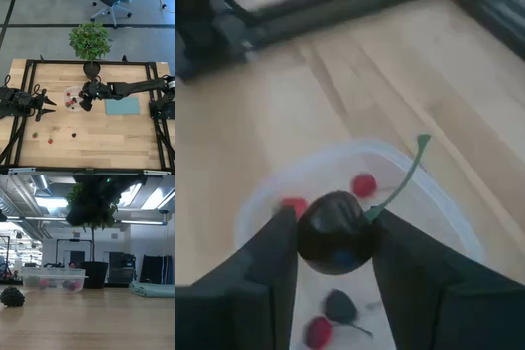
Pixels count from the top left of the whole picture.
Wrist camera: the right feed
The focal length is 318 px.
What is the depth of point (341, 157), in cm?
31.0
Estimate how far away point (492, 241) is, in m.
0.273
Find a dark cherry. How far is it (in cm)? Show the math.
Pixel: (333, 233)
Edge pixels: (313, 202), (355, 269)
Apparent size = √((355 − 313)² + (269 − 202)²) = 79 px
True size ≈ 2.5 cm
Depth = focal length × true size ÷ apparent size = 318 × 2.5 ÷ 79 = 10.1 cm
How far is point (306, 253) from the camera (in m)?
0.100
